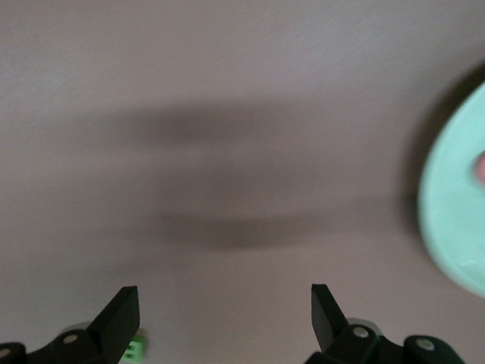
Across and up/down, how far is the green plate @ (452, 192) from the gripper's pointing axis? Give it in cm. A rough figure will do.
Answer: Shift 17 cm to the right and 5 cm up.
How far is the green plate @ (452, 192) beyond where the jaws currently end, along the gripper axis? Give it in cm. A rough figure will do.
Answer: That'd be 6 cm.
